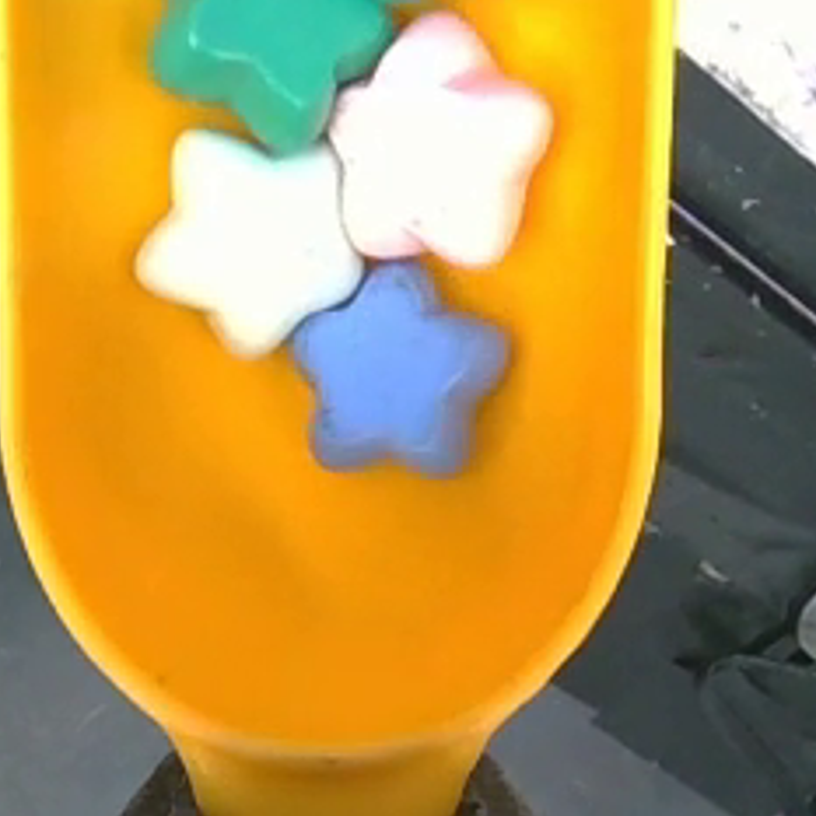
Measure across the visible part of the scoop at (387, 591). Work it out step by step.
Actual span ≈ 4.9 cm
Opposite edges: (50, 591), (607, 591)
Span in pixels = 607 − 50 = 557 px
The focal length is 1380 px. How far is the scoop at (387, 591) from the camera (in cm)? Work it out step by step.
Depth = focal length × actual span / span in pixels = 1380 × 4.9 / 557 = 12.1 cm
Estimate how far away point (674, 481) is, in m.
0.339
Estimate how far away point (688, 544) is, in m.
0.351
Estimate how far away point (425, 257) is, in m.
0.135
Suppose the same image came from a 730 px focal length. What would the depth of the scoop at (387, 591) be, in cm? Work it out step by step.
Depth = focal length × actual span / span in pixels = 730 × 4.9 / 557 = 6.4 cm
